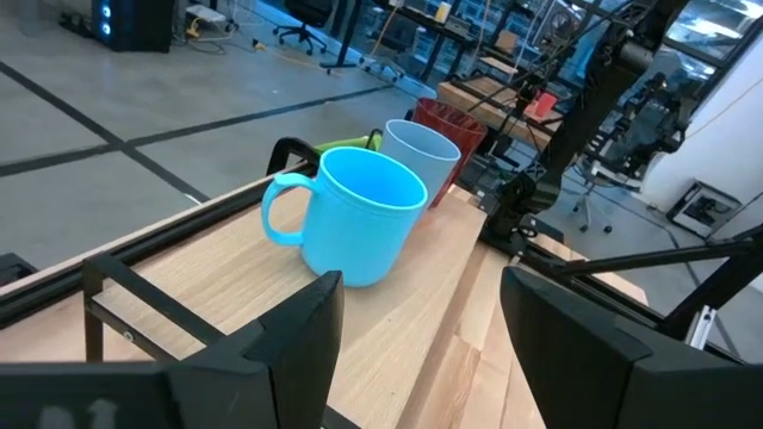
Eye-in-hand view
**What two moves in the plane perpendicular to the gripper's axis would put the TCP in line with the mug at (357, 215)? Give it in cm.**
To center the mug at (357, 215) on the tool axis, the gripper moves 3.1 centimeters to the left and 3.5 centimeters down.

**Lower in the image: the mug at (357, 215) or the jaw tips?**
In the image, the jaw tips appear lower than the mug at (357, 215).

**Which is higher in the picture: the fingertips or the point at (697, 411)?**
In the picture, the fingertips appear higher than the point at (697, 411).

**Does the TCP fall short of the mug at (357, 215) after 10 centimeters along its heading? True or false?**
true

